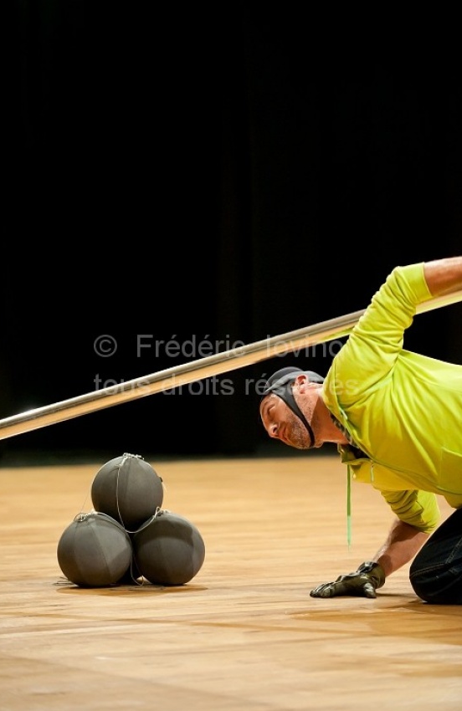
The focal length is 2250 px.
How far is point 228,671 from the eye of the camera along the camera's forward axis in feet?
13.1

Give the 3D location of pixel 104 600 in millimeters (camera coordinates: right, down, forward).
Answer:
(-315, 609, 5587)

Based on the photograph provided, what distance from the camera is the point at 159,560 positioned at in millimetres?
5896

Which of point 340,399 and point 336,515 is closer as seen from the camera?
point 340,399

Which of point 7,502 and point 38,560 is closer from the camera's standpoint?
point 38,560

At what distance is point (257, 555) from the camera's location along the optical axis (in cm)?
707

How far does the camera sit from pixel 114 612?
5.22 metres

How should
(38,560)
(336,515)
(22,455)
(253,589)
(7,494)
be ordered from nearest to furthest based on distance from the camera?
(253,589) → (38,560) → (336,515) → (7,494) → (22,455)

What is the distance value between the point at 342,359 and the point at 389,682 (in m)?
1.32

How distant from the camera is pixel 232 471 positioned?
13.6 m

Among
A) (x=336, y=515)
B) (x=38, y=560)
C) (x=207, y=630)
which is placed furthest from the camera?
(x=336, y=515)

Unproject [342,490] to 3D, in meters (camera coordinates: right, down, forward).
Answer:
(0.57, 0.69, 11.42)

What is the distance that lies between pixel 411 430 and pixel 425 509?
0.71 m

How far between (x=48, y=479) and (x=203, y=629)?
25.4 feet

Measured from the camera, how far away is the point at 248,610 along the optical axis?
523 centimetres

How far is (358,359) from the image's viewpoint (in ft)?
16.3

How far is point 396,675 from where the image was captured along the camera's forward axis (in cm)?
391

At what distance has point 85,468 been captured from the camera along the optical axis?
13.9m

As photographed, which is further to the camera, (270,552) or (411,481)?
(270,552)

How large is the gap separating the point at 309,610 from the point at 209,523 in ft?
11.6

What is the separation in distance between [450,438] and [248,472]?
847cm

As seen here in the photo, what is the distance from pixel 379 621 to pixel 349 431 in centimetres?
43

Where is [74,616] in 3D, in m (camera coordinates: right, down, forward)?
(-0.36, 0.60, 5.13)
